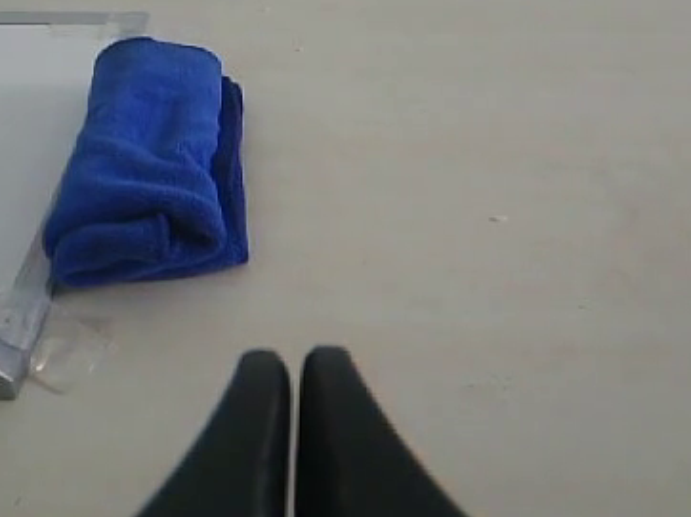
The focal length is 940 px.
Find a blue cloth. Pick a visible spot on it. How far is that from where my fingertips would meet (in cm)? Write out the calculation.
Where the fingertips would meet: at (298, 414), depth ~ 12.0 cm
Blue cloth: at (149, 205), depth ~ 37.9 cm
Forward = object depth - fingertip depth = 37.9 - 12.0 = 25.9 cm
Right of the fingertips ~ -6.1 cm
Down from the fingertips ~ -1.6 cm
Distance = sqrt(forward**2 + right**2 + down**2) = sqrt(25.9**2 + (-6.1)**2 + (-1.6)**2) = 26.7 cm
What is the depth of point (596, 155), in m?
0.457
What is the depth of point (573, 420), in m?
0.329
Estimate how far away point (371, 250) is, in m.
0.405
